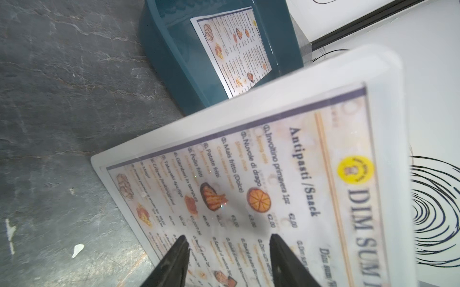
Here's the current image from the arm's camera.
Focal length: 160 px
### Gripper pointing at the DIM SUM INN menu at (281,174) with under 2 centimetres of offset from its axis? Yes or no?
no

